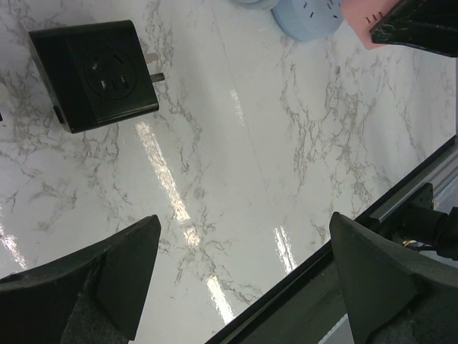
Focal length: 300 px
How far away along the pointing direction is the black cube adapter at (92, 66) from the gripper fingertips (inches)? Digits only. 3.5
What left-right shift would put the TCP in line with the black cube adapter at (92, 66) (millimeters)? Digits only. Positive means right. -92
